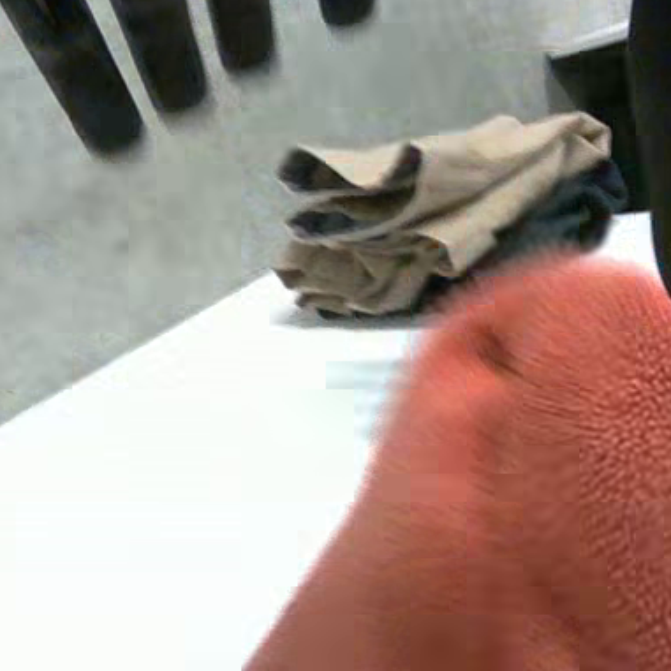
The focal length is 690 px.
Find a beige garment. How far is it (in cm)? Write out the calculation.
Location: (407, 213)
Opposite edges: (432, 138), (454, 277)
Apparent span = √((454 − 432)² + (277 − 138)²) = 141 px
Actual span ≈ 9.7 cm
Distance = focal length × actual span ÷ apparent span = 690 × 9.7 ÷ 141 = 47.5 cm
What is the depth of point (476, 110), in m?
1.353
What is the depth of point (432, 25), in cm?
124.8
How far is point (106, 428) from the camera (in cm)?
52.4
